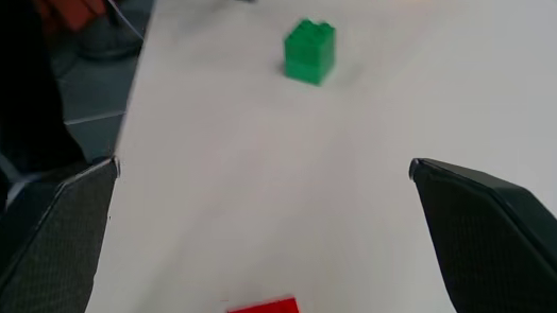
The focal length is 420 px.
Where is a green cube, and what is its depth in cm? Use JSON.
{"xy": [310, 44], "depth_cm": 31.3}
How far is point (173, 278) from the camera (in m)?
0.228
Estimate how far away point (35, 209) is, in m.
0.068
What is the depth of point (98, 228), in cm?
8.8
